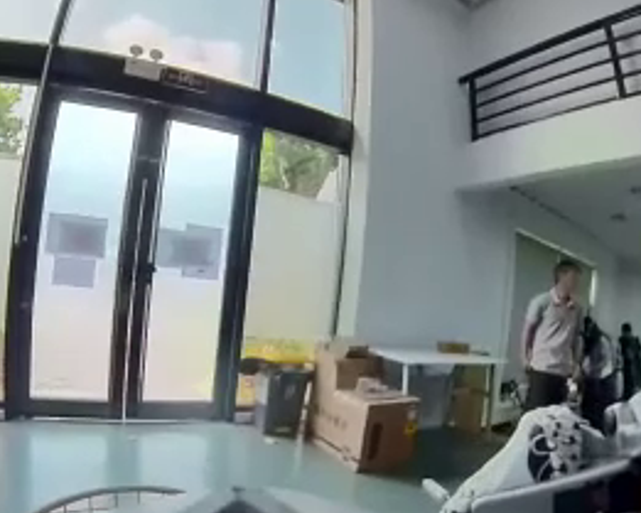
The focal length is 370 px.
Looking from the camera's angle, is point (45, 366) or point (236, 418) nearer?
point (45, 366)

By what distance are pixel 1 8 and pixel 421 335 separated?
4496 mm

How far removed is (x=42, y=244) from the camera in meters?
2.09

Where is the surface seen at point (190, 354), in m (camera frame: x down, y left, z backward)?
(0.736, 0.969, -2.592)

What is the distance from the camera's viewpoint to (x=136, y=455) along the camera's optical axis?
1.81m

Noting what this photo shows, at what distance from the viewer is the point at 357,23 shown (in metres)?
3.55

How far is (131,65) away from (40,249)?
4.993ft

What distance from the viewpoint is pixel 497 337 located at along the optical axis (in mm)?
4098

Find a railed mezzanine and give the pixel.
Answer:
(612, 60)

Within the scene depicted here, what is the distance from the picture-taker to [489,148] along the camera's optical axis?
3529mm

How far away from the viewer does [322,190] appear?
3.31 metres

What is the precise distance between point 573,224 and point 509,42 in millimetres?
2911

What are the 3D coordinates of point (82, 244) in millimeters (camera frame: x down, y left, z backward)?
(-127, 1633, -2239)

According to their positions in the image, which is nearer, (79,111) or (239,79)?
(79,111)

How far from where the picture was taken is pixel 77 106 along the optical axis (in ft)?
7.46

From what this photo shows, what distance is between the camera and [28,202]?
204.2 cm

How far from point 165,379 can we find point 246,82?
2504 millimetres
